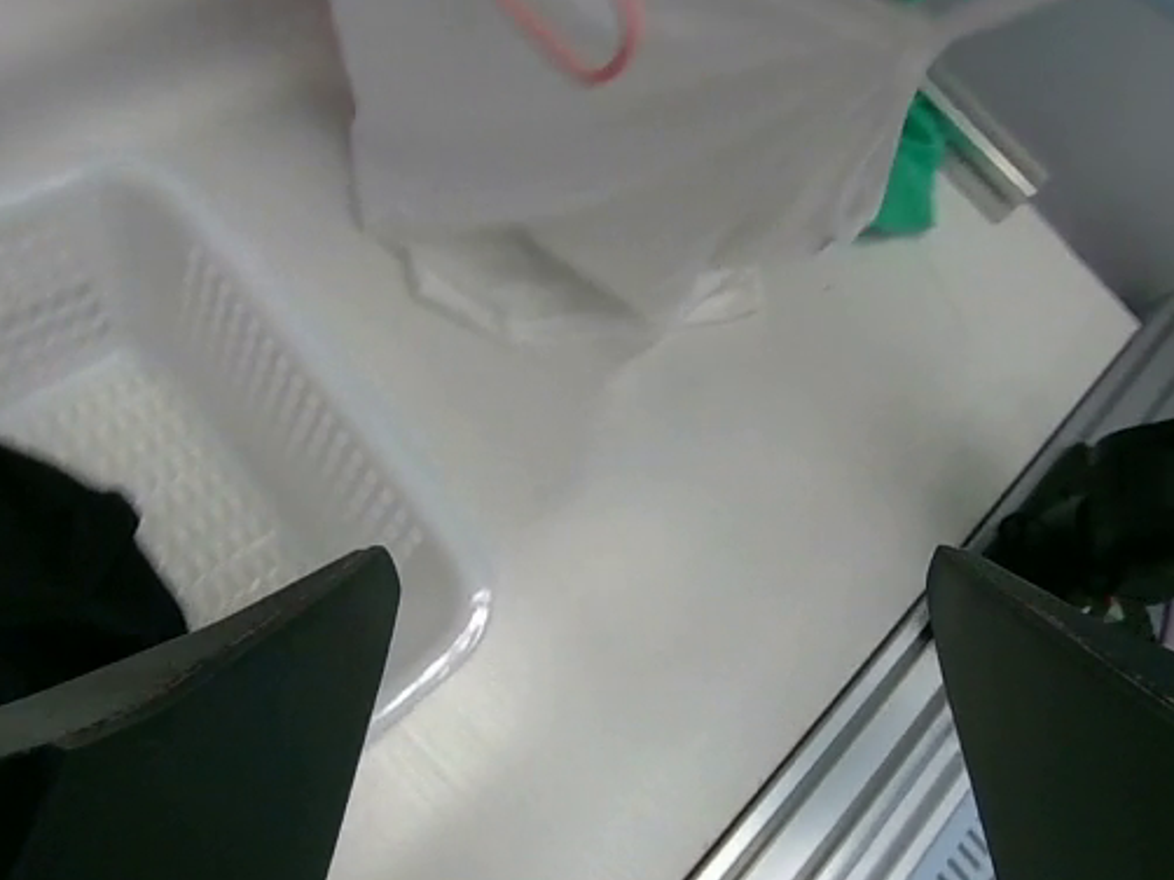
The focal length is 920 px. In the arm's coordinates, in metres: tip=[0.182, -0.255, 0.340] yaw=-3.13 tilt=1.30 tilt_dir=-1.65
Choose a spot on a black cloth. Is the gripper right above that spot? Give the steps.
Black cloth: pixel (38, 588)
Spot straight below the gripper: (450, 754)
Offset right in the image ≈ -0.156 m
Offset up in the image ≈ 0.039 m
Image right, in the arm's axes = (cos(yaw), sin(yaw)) = (cos(-3.13), sin(-3.13)) = (-1.000, -0.012)
Image up, in the arm's axes = (-sin(yaw), cos(yaw)) = (0.012, -1.000)
Move = offset right × image right + offset up × image up = -0.156 × (-1.000, -0.012) + 0.039 × (0.012, -1.000) = (0.156, -0.037) m
Target = tip + move = (0.182, -0.255) + (0.156, -0.037) = (0.338, -0.292) m
Length of the move = √(0.156² + (-0.037)²) = 0.160 m
Lined up (within 0.02 m)? 0.160 ≥ 0.02, so no
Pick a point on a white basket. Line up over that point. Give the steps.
White basket: pixel (94, 331)
Spot straight below the gripper: (450, 754)
Offset right in the image ≈ -0.187 m
Offset up in the image ≈ 0.181 m
Image right, in the arm's axes = (cos(yaw), sin(yaw)) = (cos(-3.13), sin(-3.13)) = (-1.000, -0.012)
Image up, in the arm's axes = (-sin(yaw), cos(yaw)) = (0.012, -1.000)
Move = offset right × image right + offset up × image up = -0.187 × (-1.000, -0.012) + 0.181 × (0.012, -1.000) = (0.189, -0.179) m
Target = tip + move = (0.182, -0.255) + (0.189, -0.179) = (0.371, -0.434) m
Length of the move = √(0.189² + (-0.179)²) = 0.260 m
Already lined up (within 0.02 m)? 0.260 ≥ 0.02, so no
